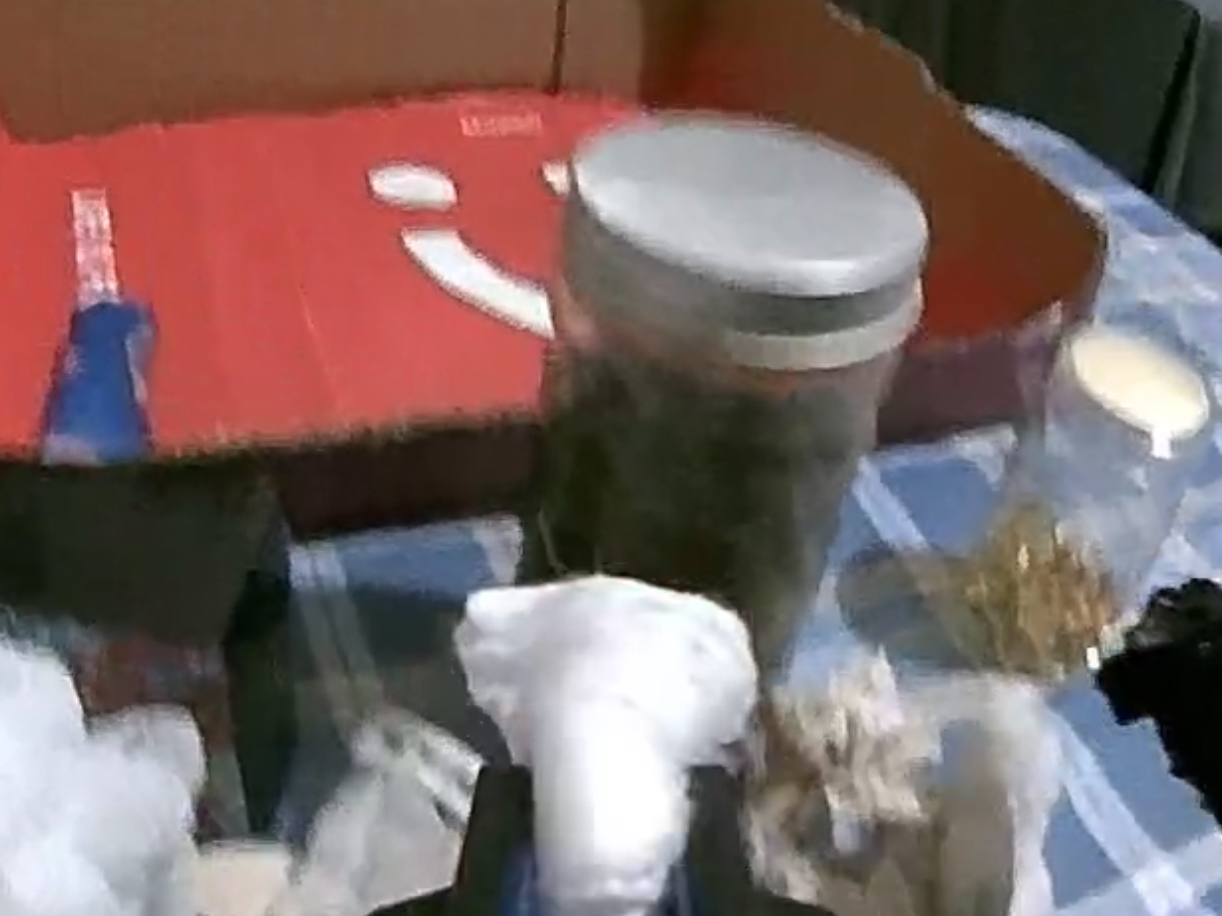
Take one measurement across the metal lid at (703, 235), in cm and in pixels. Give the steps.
Real size ≈ 5.3 cm
Endpoints: (564, 213), (918, 270)
Size in pixels = √((918 − 564)² + (270 − 213)²) = 359 px
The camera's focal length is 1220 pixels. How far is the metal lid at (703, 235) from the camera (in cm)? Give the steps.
Distance from the camera = focal length × real size / size in pixels = 1220 × 5.3 / 359 = 18.0 cm
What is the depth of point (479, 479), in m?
0.293
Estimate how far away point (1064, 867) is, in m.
0.244
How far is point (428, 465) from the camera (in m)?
0.282
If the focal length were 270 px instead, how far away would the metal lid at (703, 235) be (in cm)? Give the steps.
Distance from the camera = focal length × real size / size in pixels = 270 × 5.3 / 359 = 4.0 cm
